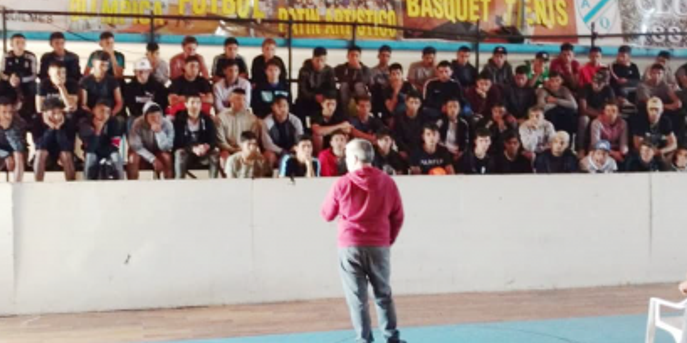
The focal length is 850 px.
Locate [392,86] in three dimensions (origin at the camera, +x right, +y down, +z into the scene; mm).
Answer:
(529, -922, 9300)

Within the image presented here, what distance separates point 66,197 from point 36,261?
62 centimetres

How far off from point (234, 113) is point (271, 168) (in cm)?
71

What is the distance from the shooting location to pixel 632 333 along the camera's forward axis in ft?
21.9

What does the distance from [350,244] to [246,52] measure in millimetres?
5908

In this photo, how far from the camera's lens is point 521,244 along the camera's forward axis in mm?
8709

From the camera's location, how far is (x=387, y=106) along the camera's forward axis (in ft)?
30.3

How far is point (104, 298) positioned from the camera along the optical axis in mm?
7579

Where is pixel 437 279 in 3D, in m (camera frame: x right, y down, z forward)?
(0.94, 1.08, 8.47)

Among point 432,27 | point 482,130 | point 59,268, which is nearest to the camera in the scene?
point 59,268

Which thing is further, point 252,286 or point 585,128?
point 585,128

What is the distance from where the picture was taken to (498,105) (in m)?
9.45

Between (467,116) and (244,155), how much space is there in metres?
2.64

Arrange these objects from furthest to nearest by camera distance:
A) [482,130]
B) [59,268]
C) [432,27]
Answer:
[432,27], [482,130], [59,268]

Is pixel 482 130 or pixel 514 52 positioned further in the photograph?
pixel 514 52

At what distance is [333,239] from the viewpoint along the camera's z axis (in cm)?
821

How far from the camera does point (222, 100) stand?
887 cm

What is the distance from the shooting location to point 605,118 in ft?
31.1

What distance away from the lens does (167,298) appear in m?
7.75

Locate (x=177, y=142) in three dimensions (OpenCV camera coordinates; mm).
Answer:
(-1640, -289, 8369)

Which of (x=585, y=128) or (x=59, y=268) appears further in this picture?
(x=585, y=128)

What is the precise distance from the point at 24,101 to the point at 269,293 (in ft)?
10.2

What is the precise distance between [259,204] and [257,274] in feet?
2.19
